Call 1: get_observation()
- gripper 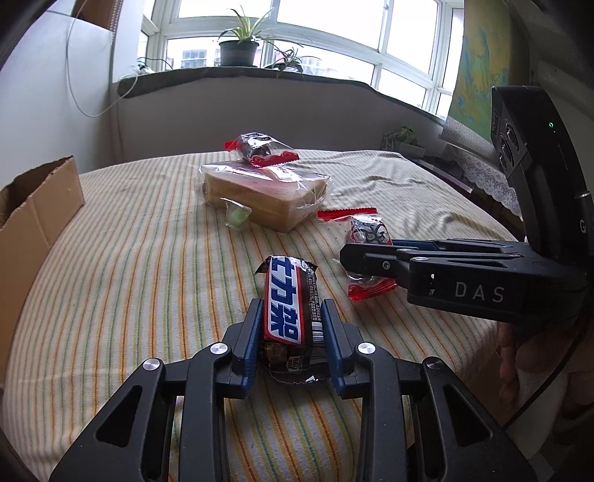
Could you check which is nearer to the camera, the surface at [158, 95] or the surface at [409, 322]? surface at [409, 322]
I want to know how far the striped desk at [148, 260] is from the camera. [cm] 14.2
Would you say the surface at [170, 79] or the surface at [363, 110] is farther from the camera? surface at [363, 110]
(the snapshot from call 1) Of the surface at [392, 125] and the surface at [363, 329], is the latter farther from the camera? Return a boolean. false
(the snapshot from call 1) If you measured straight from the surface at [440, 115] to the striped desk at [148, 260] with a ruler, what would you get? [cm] 252.0
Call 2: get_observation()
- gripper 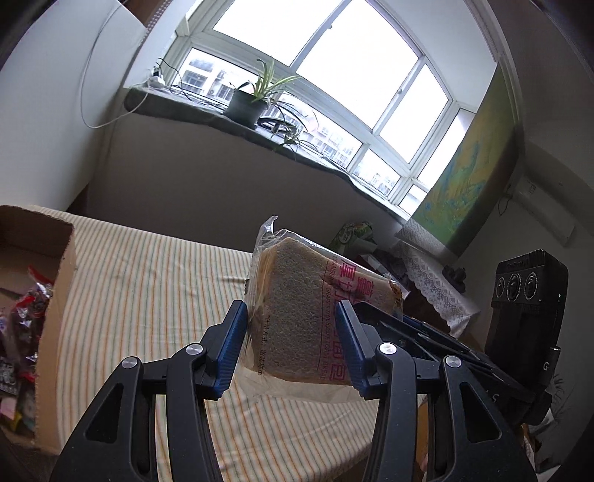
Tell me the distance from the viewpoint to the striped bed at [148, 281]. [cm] 26.7
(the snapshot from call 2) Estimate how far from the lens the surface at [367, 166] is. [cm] 190.6
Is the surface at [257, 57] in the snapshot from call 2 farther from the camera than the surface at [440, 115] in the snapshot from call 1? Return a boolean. false
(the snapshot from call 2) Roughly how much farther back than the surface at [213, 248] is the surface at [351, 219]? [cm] 69.1
